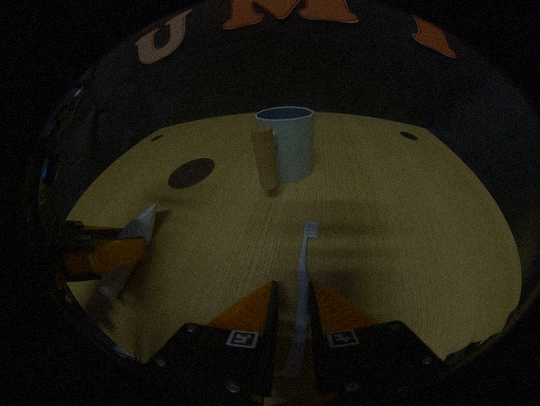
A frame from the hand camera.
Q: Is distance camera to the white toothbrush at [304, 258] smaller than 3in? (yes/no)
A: no
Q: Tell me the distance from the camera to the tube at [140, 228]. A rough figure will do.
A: 7in
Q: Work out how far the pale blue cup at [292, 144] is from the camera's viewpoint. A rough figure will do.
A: 7in
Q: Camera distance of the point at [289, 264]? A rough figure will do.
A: 6in
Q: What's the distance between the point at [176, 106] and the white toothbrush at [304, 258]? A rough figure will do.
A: 25in
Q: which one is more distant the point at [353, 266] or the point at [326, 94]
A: the point at [326, 94]
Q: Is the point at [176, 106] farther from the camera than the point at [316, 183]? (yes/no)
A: yes
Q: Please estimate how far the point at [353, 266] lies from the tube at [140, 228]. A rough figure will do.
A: 9in
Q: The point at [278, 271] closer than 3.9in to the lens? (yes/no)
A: no
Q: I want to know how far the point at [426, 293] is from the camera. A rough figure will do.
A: 4in
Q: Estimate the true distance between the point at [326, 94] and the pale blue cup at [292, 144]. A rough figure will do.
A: 13in
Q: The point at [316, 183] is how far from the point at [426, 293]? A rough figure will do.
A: 8in
